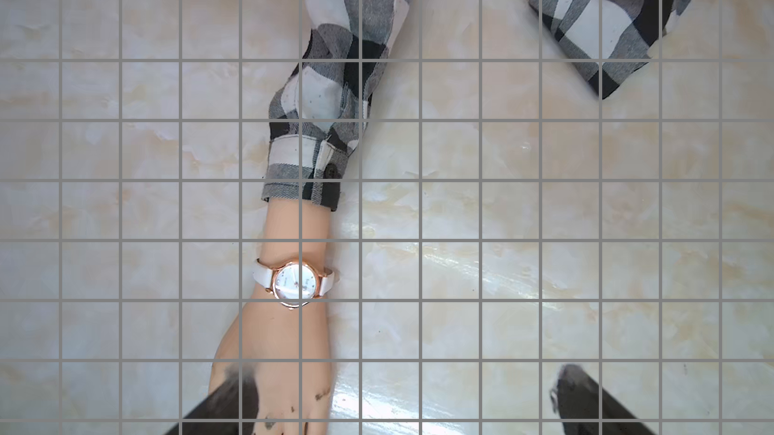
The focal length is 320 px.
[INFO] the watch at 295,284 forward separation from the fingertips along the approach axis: 11 cm
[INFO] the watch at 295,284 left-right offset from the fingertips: 7 cm to the left
